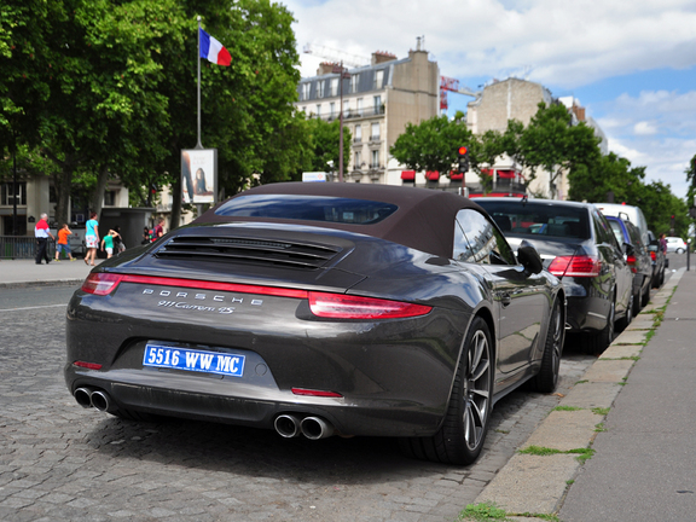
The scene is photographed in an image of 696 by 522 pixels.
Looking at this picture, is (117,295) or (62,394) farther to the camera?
(62,394)

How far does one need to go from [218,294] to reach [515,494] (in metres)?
1.56

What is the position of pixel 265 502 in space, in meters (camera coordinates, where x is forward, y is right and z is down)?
(3.65, -0.35, 1.01)

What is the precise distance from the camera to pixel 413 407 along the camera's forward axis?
3901mm

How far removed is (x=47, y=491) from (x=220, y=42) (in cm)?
3314

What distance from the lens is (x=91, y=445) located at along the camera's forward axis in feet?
14.8

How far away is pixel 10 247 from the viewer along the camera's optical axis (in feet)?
113

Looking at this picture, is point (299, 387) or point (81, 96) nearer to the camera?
point (299, 387)

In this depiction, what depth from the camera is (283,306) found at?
12.3ft

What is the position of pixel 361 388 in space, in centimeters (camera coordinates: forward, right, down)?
(374, 6, 55)

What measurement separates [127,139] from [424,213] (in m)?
29.7

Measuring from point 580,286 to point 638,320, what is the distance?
353 centimetres

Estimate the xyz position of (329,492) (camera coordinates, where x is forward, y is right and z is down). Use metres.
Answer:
(3.85, -0.08, 1.03)

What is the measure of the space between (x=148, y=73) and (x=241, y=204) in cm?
2733

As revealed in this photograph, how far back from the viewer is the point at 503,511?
3.43 metres

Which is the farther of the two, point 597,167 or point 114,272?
point 597,167

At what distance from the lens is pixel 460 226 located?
5003 mm

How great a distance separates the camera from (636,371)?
715 cm

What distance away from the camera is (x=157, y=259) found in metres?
4.17

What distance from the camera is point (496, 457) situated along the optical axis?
468cm

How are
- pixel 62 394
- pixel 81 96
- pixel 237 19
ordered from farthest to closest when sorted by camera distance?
pixel 237 19, pixel 81 96, pixel 62 394

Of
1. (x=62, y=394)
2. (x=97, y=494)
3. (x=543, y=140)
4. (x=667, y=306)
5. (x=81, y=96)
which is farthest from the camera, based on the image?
(x=543, y=140)

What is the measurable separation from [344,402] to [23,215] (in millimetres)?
72180
